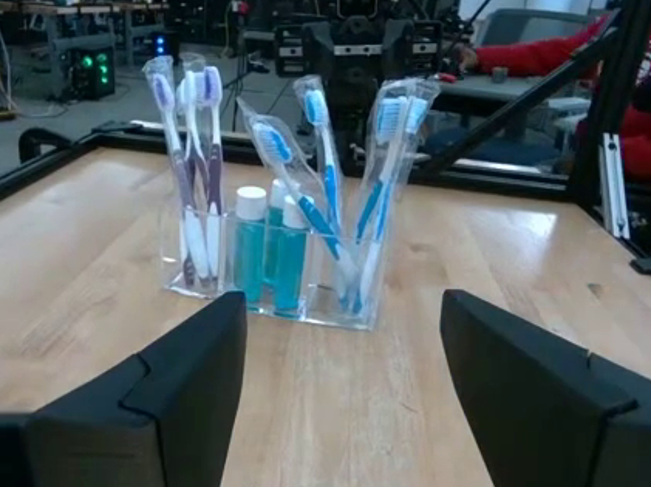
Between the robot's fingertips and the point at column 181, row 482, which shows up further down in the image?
the point at column 181, row 482
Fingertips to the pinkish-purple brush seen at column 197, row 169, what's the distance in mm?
approx. 332 mm
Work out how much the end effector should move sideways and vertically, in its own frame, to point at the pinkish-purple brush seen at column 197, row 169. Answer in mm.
left by 94 mm / down by 49 mm
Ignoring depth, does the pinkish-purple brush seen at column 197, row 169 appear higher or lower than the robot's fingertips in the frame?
higher
